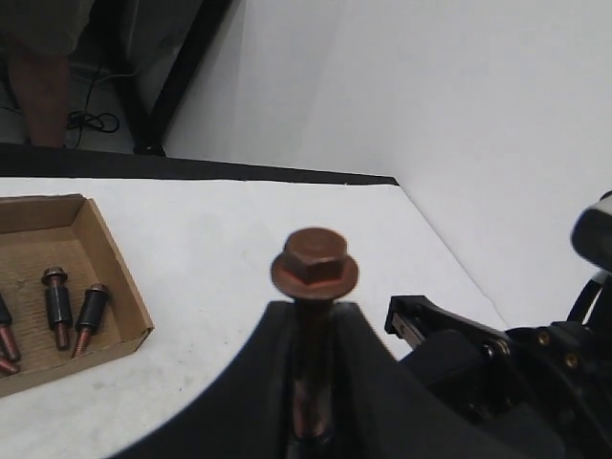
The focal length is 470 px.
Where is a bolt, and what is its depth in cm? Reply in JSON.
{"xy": [54, 277], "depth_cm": 41.1}
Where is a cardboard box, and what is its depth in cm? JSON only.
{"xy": [48, 231], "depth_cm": 45.5}
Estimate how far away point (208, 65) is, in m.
1.472
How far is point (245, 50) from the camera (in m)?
1.315
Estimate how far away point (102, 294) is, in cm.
42.1
